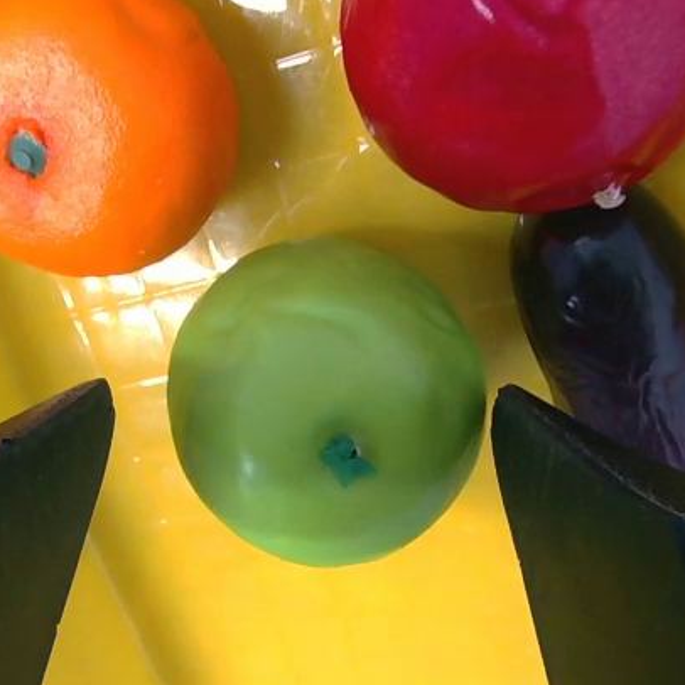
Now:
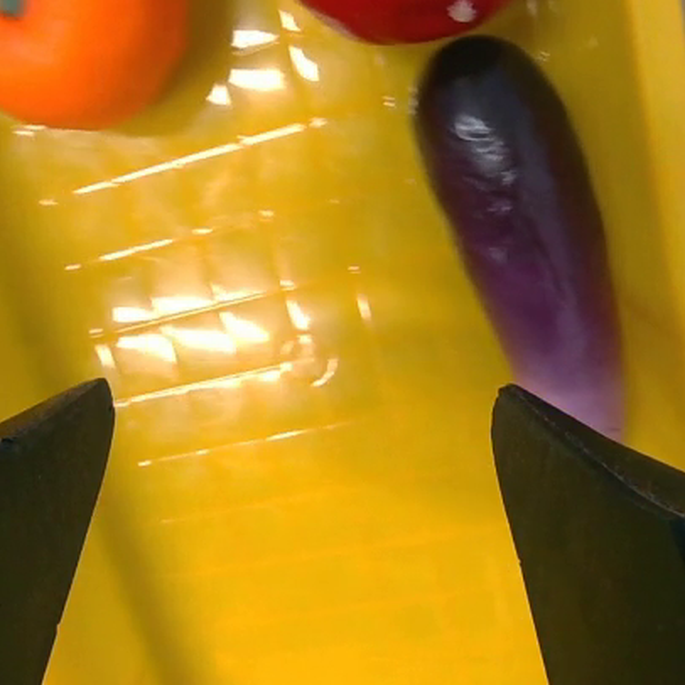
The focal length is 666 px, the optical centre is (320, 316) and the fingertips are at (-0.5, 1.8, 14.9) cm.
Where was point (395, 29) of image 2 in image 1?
[517, 208]
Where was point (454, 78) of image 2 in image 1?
[574, 239]
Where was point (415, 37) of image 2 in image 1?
[538, 210]
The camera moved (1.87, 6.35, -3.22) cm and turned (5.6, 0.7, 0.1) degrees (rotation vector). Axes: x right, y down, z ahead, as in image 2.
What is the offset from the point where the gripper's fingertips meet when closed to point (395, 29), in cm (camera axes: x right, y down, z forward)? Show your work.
Same point in image 1: (517, 208)
Lens distortion: small
Corrected for the turn = (517, 208) rotated by (-5.6, -0.7, -0.1) degrees = (506, 274)
Parallax in y = 274 - 29 = 245 px
Pixels from centre = 274 - 316 = -42 px
Depth = (focal length * move down - pixels from centre * move ahead) / parallax = (666 * 6.35 - (-42) * (-3.22)) / 245 = (4229.1 - 135.24) / 245 = 4093.86 / 245 = 16.7 cm
Right of the camera = (x - centre x) * depth / focal length = (395 - 320) * 16.7 / 666 = 1.9 cm
Down from the camera = (y - centre y) * depth / focal length = (29 - 316) * 16.7 / 666 = -7.2 cm
Offset = (right, down, depth) - fingertips = (1.9, -7.2, 16.7) - (-0.5, 1.8, 14.9) = (2.4, -9.0, 1.8) cm
Between the fingers? no
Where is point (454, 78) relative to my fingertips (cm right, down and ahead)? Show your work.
Same point in image 1: (574, 239)
Lens distortion: small
Corrected for the turn = (574, 239) rotated by (-5.6, -0.7, -0.1) degrees = (563, 304)
Parallax in y = 304 - 78 = 226 px
Pixels from centre = 304 - 316 = -12 px
Depth = (focal length * move down - pixels from centre * move ahead) / parallax = (666 * 6.35 - (-12) * (-3.22)) / 226 = (4229.1 - 38.64) / 226 = 4190.46 / 226 = 18.5 cm
Right of the camera = (x - centre x) * depth / focal length = (454 - 320) * 18.5 / 666 = 3.7 cm
Down from the camera = (y - centre y) * depth / focal length = (78 - 316) * 18.5 / 666 = -6.6 cm
Offset = (right, down, depth) - fingertips = (3.7, -6.6, 18.5) - (-0.5, 1.8, 14.9) = (4.2, -8.4, 3.6) cm
Between the fingers? no
